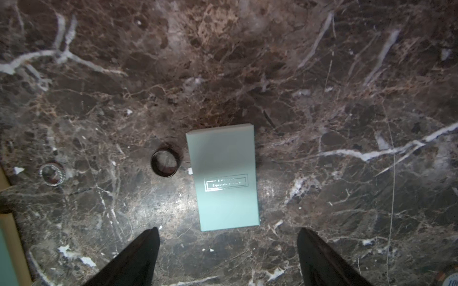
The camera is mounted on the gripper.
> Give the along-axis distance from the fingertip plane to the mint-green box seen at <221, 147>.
47 millimetres.
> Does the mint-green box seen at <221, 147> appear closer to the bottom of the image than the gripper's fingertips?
No.
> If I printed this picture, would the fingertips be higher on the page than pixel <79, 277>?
Yes.
